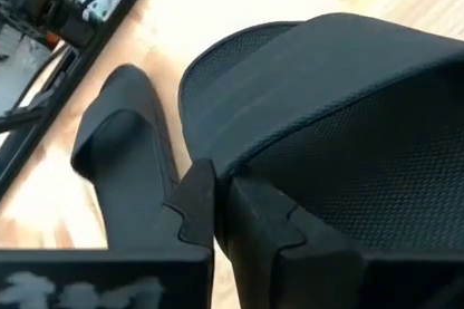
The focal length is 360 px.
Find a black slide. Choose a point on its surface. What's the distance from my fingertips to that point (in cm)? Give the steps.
Where the fingertips would meet: pixel (216, 173), depth: about 10.9 cm
Black slide: pixel (122, 154), depth: about 34.7 cm
Forward = object depth - fingertip depth = 34.7 - 10.9 = 23.8 cm
Right of the fingertips: about -6.7 cm
Down from the fingertips: about 2.2 cm
Distance = sqrt(forward^2 + right^2 + down^2) = sqrt(23.8^2 + (-6.7)^2 + 2.2^2) = 24.8 cm
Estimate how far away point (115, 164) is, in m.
0.347
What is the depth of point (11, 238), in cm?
49.7
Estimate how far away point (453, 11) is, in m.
0.175
